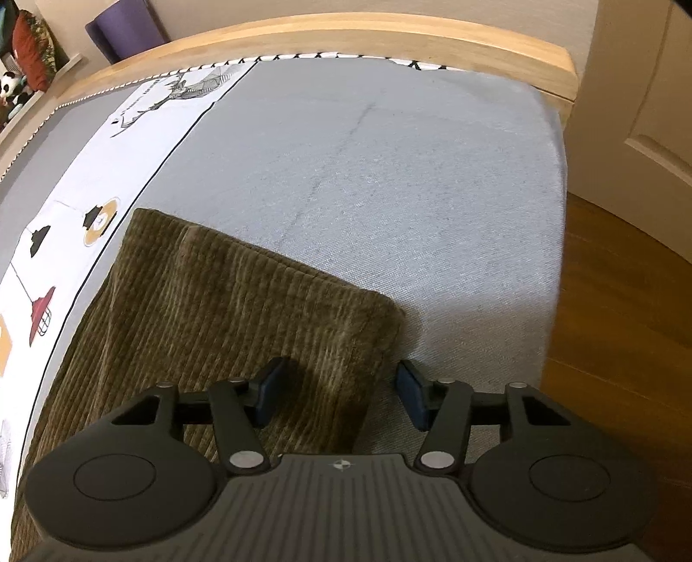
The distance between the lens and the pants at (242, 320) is 0.165 meters.
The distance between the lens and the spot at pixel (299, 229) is 0.200 meters.
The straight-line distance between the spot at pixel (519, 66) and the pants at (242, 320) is 0.308 meters.
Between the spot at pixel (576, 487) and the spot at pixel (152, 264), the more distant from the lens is the spot at pixel (152, 264).
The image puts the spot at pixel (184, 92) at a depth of 0.347 meters.
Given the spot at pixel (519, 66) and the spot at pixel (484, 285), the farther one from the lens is the spot at pixel (519, 66).
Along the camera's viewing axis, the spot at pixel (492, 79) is 0.230 meters out.
